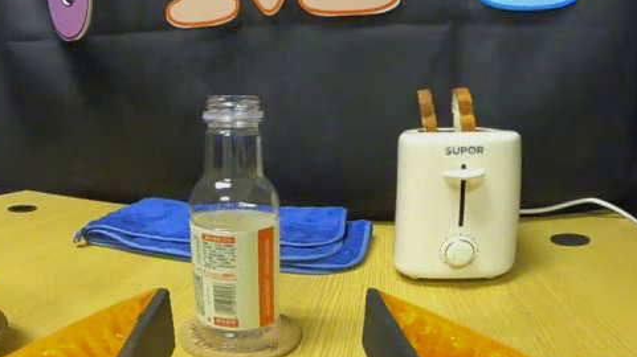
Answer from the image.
Input: How far is it from the blue towel at (147, 228) over to the round cork coaster at (282, 337) (mm)? Roughly is fine.
Output: 305 mm
Input: Which one is farther, camera-wise: the round cork coaster or the white toaster?
Output: The white toaster
Input: Width of the bottle please. (in mm) Roughly is fine.
Output: 55 mm
